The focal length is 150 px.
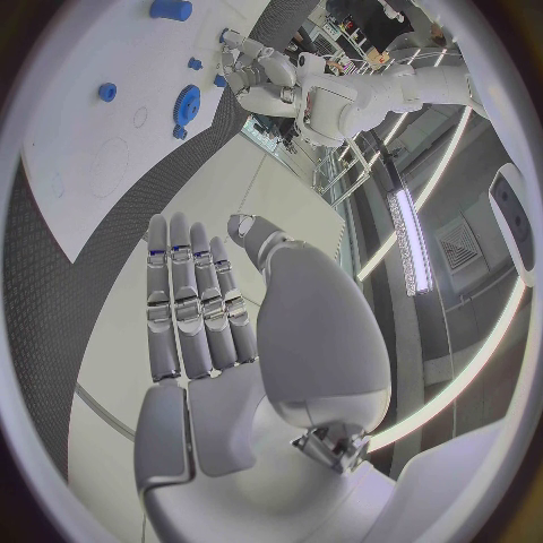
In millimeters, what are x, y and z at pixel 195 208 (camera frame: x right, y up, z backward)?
(-593, 424, -1159)

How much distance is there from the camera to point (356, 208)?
9.394 feet

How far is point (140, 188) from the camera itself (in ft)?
0.667

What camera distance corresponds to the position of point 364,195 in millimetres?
2672

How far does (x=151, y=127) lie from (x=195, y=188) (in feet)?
3.725

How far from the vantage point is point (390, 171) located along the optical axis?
511 millimetres

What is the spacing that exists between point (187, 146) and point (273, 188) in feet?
3.686

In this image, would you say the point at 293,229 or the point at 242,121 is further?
the point at 293,229

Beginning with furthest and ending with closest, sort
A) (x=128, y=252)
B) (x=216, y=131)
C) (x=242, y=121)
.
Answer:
1. (x=242, y=121)
2. (x=216, y=131)
3. (x=128, y=252)

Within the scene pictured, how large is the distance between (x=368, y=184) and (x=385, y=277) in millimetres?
1652

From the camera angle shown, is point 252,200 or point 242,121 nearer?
point 242,121

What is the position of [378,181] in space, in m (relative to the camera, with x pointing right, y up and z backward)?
(2.197, 1.422, -2.325)

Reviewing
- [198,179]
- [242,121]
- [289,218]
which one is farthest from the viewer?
[289,218]

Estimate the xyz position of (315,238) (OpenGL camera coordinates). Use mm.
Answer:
(497, 277, -1498)

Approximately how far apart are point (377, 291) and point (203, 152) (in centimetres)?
272.4

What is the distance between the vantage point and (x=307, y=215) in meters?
1.432

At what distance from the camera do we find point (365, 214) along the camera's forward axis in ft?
8.522

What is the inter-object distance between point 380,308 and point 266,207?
2128 millimetres

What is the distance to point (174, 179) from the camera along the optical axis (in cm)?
32.3

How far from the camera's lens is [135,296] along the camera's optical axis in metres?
0.739

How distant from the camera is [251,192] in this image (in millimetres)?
1290

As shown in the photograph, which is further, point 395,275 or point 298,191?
point 395,275

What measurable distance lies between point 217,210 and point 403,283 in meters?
2.463
